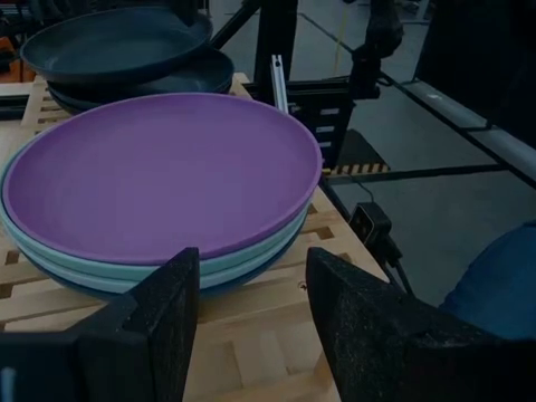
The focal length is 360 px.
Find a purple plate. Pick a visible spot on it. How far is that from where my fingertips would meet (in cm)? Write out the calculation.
Where the fingertips would meet: at (259, 268), depth ≈ 11.0 cm
Purple plate: at (172, 172), depth ≈ 27.7 cm
Forward = object depth − fingertip depth = 27.7 − 11.0 = 16.7 cm
Right of the fingertips ≈ -5.1 cm
Down from the fingertips ≈ -4.4 cm
Distance = √(forward² + right² + down²) = √(16.7² + (-5.1)² + (-4.4)²) = 18.0 cm
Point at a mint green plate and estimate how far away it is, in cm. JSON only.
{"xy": [115, 271], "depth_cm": 16.8}
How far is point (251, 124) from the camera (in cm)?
29.5
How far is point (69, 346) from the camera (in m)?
0.034
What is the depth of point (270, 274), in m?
0.243
